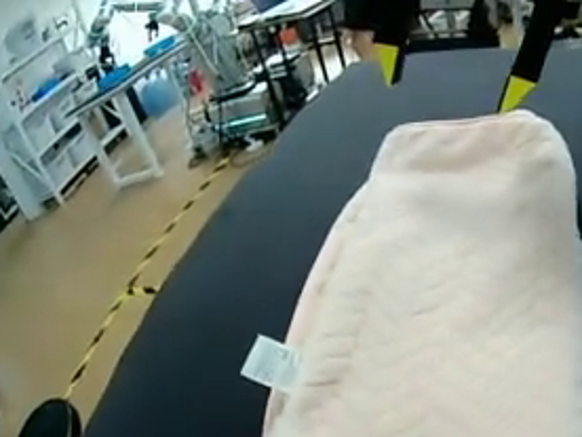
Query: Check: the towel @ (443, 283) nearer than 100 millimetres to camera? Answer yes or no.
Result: No.
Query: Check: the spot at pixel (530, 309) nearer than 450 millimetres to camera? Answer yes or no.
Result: Yes.
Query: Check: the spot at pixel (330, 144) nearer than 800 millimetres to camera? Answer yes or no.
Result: Yes.
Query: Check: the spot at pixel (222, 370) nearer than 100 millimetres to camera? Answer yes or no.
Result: No.
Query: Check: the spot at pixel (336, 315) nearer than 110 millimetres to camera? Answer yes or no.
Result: No.
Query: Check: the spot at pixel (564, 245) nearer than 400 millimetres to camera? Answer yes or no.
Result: Yes.
